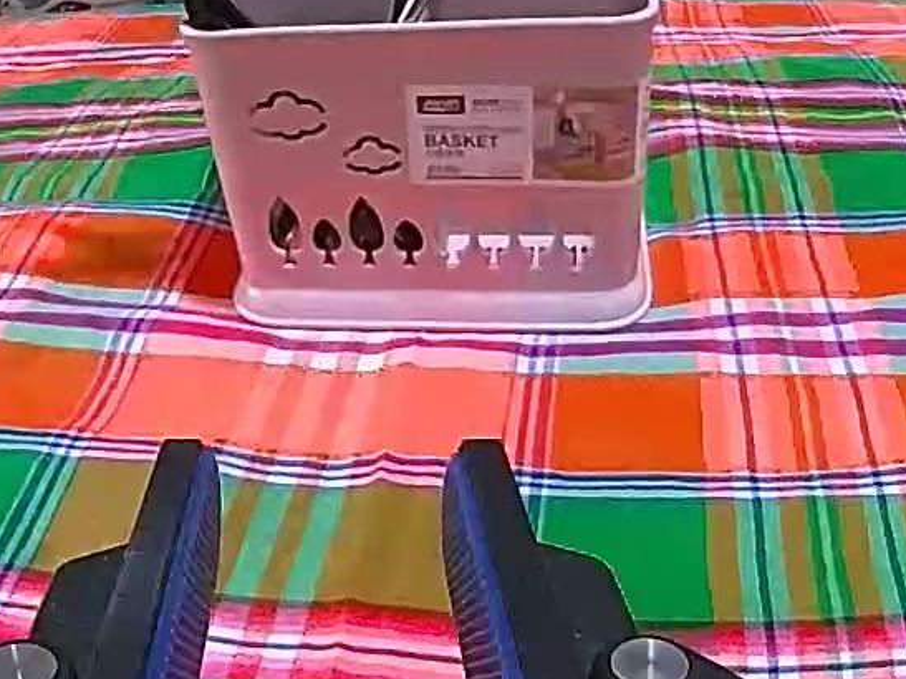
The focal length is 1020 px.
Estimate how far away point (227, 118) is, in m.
0.326
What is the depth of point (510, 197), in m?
0.319
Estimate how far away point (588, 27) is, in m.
0.281
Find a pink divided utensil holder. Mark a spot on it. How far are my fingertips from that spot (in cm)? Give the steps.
Where the fingertips would meet: at (330, 498), depth: about 12.9 cm
Pink divided utensil holder: at (444, 171), depth: about 31.9 cm
Forward = object depth - fingertip depth = 31.9 - 12.9 = 19.0 cm
Right of the fingertips: about 3.7 cm
Down from the fingertips: about -5.1 cm
Total distance = sqrt(forward^2 + right^2 + down^2) = sqrt(19.0^2 + 3.7^2 + (-5.1)^2) = 20.0 cm
